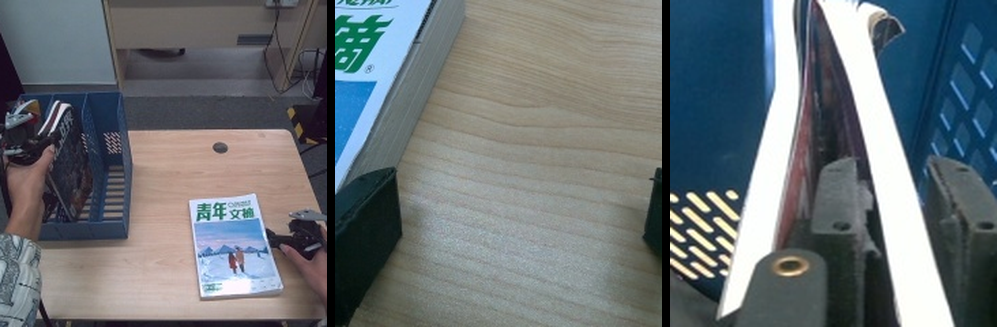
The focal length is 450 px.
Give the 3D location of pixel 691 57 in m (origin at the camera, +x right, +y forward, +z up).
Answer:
(-0.061, 0.197, 0.046)

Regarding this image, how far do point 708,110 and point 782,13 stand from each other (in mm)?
88

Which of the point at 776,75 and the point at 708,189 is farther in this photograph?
the point at 708,189

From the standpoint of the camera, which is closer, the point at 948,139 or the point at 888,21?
the point at 888,21

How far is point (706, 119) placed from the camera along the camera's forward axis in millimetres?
219

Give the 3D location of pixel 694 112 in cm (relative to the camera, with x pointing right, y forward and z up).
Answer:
(-6.6, 21.6, 2.4)

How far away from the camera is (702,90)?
0.684 ft

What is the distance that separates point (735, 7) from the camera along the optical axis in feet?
0.606

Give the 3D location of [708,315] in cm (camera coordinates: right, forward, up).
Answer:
(-8.2, 29.4, -9.9)

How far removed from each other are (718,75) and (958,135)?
0.111 m

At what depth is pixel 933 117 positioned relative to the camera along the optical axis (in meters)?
0.222

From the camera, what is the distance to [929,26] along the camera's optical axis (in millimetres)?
203

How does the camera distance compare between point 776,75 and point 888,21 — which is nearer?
point 776,75

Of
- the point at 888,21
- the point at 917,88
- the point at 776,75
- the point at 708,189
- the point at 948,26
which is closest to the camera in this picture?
the point at 776,75

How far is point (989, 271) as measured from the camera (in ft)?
0.241

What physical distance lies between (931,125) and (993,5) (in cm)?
7.4

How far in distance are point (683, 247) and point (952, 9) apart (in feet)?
0.679

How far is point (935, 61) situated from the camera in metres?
0.212

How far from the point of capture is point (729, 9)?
7.27 inches

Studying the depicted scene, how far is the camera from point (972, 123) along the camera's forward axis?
18.3 cm

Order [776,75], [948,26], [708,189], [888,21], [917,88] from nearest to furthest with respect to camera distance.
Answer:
1. [776,75]
2. [888,21]
3. [948,26]
4. [917,88]
5. [708,189]

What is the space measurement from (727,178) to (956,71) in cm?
13.3

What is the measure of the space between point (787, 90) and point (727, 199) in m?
0.170
